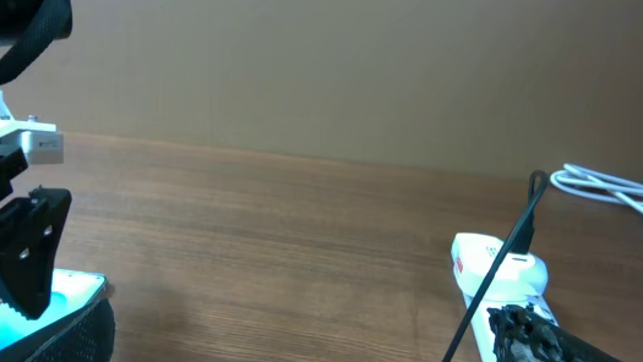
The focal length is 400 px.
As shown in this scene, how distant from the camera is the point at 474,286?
341mm

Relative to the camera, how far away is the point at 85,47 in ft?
1.93

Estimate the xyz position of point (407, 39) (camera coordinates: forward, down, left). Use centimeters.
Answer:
(54.7, -19.4, -11.7)

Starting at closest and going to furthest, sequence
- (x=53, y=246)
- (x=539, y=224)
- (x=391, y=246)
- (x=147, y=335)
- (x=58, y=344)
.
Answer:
(x=58, y=344) → (x=53, y=246) → (x=147, y=335) → (x=391, y=246) → (x=539, y=224)

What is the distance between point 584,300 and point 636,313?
0.137ft

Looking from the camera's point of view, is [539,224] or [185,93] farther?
[185,93]

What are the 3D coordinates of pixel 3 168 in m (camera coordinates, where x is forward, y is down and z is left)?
(0.204, -0.007, 0.171)

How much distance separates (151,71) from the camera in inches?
23.54

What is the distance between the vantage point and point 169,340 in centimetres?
30.2

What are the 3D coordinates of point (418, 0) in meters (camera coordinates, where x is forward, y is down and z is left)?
(0.524, -0.238, -0.127)

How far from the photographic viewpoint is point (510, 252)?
34.3 cm

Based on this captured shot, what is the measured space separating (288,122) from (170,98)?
0.623ft

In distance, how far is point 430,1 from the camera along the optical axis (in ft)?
1.72

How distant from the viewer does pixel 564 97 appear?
22.25 inches

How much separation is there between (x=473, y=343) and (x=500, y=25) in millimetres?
409

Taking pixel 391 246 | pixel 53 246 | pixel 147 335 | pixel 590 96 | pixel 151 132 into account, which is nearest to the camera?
pixel 53 246

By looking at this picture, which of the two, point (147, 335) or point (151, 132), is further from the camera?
point (151, 132)

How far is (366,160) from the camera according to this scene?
63.4cm

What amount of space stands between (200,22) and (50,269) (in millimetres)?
429

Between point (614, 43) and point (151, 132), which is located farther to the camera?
point (151, 132)

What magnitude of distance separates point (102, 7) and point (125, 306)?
455 millimetres

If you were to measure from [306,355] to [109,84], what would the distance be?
0.53m

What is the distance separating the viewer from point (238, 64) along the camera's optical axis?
0.58m
